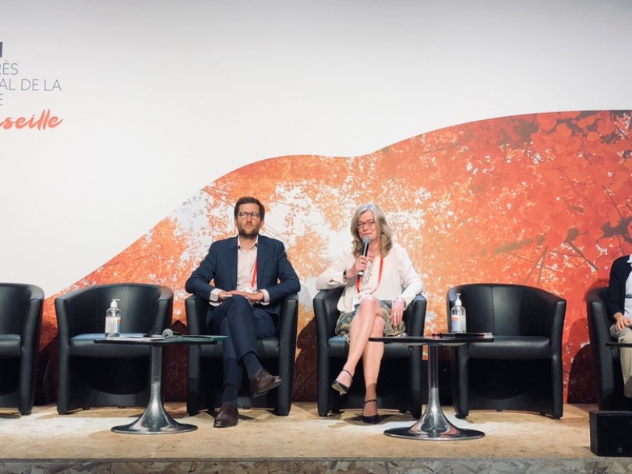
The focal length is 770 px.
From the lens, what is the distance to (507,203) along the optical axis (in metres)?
5.15

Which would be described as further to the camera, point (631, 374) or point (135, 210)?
point (135, 210)

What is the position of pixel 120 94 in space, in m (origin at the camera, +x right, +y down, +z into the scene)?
(-1.34, -0.97, 5.31)

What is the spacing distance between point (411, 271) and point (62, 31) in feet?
9.64

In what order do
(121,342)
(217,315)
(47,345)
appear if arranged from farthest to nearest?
(47,345) → (217,315) → (121,342)

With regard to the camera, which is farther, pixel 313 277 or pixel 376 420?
pixel 313 277

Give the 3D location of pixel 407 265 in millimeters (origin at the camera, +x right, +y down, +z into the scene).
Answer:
(557, 172, 4623)

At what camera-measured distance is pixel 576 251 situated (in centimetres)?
510

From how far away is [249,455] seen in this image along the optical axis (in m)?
3.06

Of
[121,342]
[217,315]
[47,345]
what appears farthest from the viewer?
[47,345]

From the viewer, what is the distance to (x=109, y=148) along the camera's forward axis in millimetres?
5275

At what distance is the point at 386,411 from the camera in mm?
4581

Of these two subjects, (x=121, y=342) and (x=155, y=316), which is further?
(x=155, y=316)

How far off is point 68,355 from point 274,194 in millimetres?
1669

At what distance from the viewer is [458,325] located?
3.78m

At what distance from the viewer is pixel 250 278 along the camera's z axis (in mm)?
4725

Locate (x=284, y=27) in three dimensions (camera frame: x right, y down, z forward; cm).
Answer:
(-22, -145, 534)

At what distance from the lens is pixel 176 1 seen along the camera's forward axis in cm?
536

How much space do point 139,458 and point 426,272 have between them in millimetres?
2665

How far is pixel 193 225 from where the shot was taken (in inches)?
204

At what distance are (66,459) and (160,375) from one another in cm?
101

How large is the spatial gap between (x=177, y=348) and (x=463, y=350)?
1.93m

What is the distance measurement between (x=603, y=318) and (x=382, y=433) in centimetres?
150
